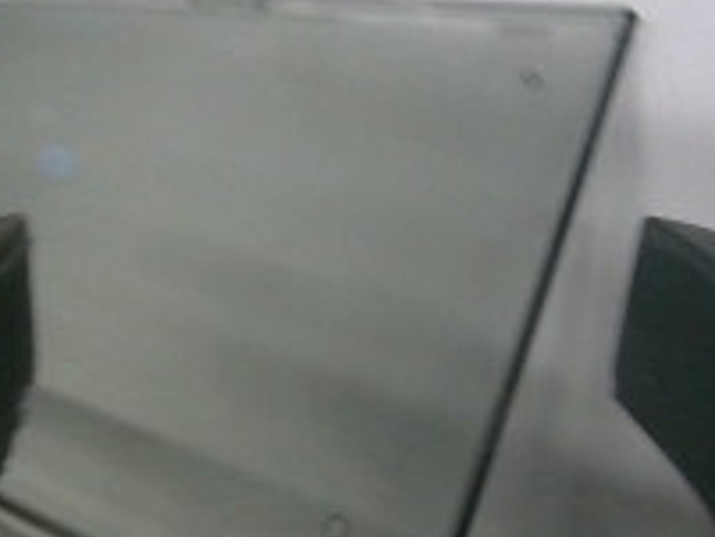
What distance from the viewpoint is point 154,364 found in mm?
150

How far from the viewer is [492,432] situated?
0.423ft

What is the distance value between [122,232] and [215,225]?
0.075 ft

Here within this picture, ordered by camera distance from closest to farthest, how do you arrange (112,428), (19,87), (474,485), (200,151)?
(474,485) → (112,428) → (200,151) → (19,87)

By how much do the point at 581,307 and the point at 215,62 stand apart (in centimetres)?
9.9

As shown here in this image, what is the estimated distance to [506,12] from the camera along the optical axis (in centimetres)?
16.0

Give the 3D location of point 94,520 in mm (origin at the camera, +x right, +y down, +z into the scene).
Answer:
(-49, 47, 140)

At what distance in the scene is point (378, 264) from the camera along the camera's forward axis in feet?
0.477

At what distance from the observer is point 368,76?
16.3 cm

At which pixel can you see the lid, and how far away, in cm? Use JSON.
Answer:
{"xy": [208, 236], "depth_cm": 15.8}

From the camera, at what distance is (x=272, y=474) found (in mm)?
135

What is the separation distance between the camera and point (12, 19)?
20.6cm

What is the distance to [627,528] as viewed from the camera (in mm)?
119

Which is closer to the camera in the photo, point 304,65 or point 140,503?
point 140,503

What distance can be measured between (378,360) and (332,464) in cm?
1.9

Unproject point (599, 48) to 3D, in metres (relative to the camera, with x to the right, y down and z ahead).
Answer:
(0.045, -0.042, 0.151)

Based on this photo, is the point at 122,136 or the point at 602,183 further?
the point at 122,136

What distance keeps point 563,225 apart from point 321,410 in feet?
0.173
